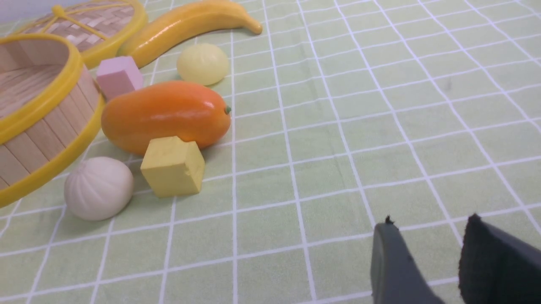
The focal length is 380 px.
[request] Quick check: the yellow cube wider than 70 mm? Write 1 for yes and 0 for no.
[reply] 0
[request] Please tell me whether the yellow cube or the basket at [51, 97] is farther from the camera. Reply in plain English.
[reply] Of the two, the yellow cube and the basket at [51, 97], the farther is the basket.
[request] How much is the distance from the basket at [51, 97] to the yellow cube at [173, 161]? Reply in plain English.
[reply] Straight-line distance, the basket at [51, 97] to the yellow cube at [173, 161]: 144 mm.
